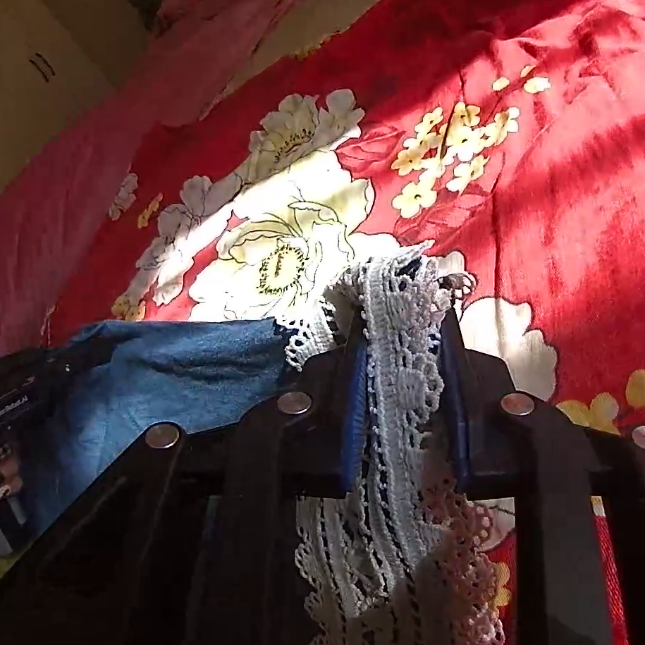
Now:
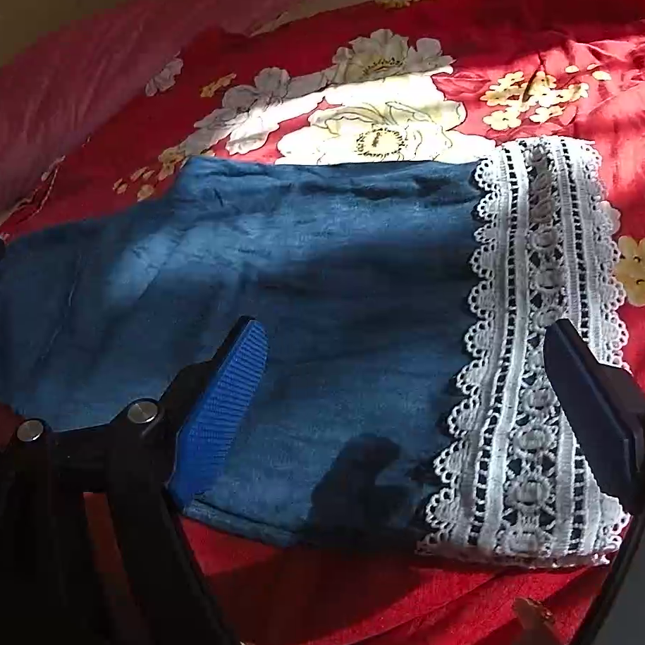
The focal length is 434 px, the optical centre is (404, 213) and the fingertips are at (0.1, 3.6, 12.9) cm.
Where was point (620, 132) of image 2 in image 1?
[560, 193]
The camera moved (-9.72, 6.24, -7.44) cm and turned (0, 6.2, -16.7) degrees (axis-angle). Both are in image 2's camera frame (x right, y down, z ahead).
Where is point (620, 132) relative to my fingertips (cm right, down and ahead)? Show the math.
Match in image 1: (560, 193)
Lens distortion: too large to triangulate
Depth ≈ 26.4 cm
Right of the camera ≈ 14.6 cm
Down from the camera ≈ -5.4 cm
Offset = (right, down, depth) − fingertips = (14.6, -5.4, 26.4) − (0.1, 3.6, 12.9) = (14.5, -9.0, 13.5) cm
Would the fingertips close on that exact spot? no
